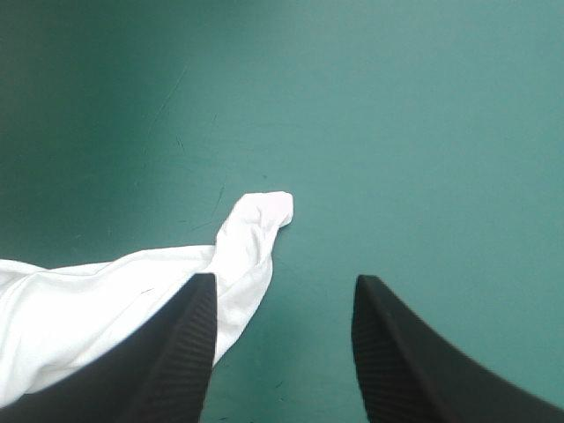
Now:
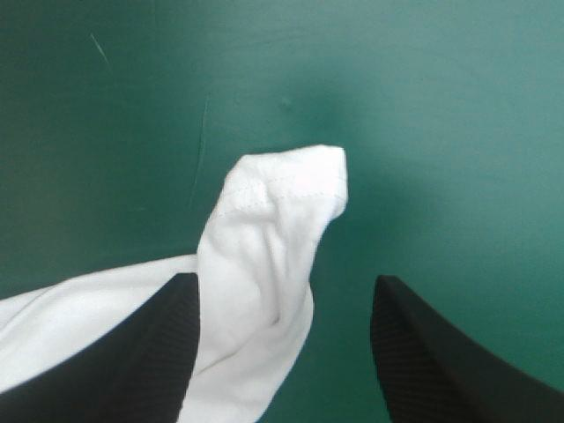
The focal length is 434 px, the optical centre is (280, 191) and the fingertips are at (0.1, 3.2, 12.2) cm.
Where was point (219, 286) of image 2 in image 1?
[227, 253]
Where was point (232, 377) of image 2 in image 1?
[227, 303]
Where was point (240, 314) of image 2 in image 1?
[238, 268]
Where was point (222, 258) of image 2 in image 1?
[230, 240]
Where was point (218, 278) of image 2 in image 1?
[227, 249]
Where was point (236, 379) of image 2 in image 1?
[229, 304]
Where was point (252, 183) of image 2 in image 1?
[249, 205]
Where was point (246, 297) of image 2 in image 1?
[240, 258]
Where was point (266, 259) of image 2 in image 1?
[252, 239]
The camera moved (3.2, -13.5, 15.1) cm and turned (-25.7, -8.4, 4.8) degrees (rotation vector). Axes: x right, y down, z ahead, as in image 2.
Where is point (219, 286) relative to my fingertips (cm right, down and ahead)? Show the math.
Match in image 1: (227, 253)
Lens distortion: small
Without the rotation = (227, 253) rotated by (25.7, 8.4, -4.8) degrees = (288, 55)
Parallax in y = 55 - 286 = -231 px
Pixels from centre = 55 - 191 = -136 px
Depth = (focal length * move down - pixels from centre * move ahead) / parallax = (434 * (-13.5) - (-136) * 15.1) / (-231) = (-5859 - (-2053.6)) / (-231) = -3805.4 / (-231) = 16.5 cm
Right of the camera = (x - centre x) * depth / focal length = (219 - 280) * 16.5 / 434 = -2.3 cm
Down from the camera = (y - centre y) * depth / focal length = (286 - 191) * 16.5 / 434 = 3.6 cm
From the fingertips = (right, down, depth) - fingertips = (-2.3, 3.6, 16.5) - (0.1, 3.2, 12.2) = (-2.4, 0.4, 4.3) cm
Would closing now pinch that exact spot? no
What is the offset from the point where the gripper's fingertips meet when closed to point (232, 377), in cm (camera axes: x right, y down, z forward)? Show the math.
Match in image 1: (227, 303)
Lens distortion: small
Without the rotation = (227, 303) rotated by (25.7, 8.4, -4.8) degrees = (293, 106)
Parallax in y = 106 - 377 = -271 px
Pixels from centre = 106 - 191 = -85 px
Depth = (focal length * move down - pixels from centre * move ahead) / parallax = (434 * (-13.5) - (-85) * 15.1) / (-271) = (-5859 - (-1283.5)) / (-271) = -4575.5 / (-271) = 16.9 cm
Right of the camera = (x - centre x) * depth / focal length = (232 - 280) * 16.9 / 434 = -1.9 cm
Down from the camera = (y - centre y) * depth / focal length = (377 - 191) * 16.9 / 434 = 7.2 cm
From the fingertips = (right, down, depth) - fingertips = (-1.9, 7.2, 16.9) - (0.1, 3.2, 12.2) = (-2.0, 4.0, 4.7) cm
Would closing now pinch that exact spot? no
